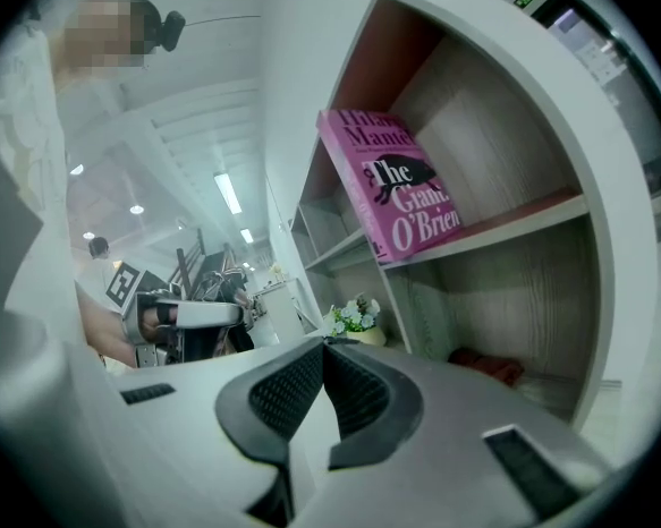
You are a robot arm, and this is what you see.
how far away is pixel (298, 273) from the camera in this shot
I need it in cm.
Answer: Pixel (298, 273) appears at a camera distance of 200.2 centimetres.
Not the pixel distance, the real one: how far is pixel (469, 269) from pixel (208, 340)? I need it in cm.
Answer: Straight-line distance, pixel (469, 269) to pixel (208, 340): 41.4 centimetres.
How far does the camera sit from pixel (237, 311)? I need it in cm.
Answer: From the viewpoint of this photo, pixel (237, 311) is 17.8 centimetres away.
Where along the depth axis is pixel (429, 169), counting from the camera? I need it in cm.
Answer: From the viewpoint of this photo, pixel (429, 169) is 23.8 centimetres away.
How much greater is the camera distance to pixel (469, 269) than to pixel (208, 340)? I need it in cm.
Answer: From the viewpoint, pixel (469, 269) is farther than pixel (208, 340) by approximately 7.6 centimetres.
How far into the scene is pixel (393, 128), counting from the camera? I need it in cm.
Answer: The distance between the lens and pixel (393, 128) is 23.5 centimetres.
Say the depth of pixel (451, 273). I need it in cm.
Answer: The z-distance from the camera to pixel (451, 273) is 29.2 centimetres.
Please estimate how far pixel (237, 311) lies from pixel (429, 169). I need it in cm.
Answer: Pixel (237, 311) and pixel (429, 169) sit about 34.7 centimetres from each other.
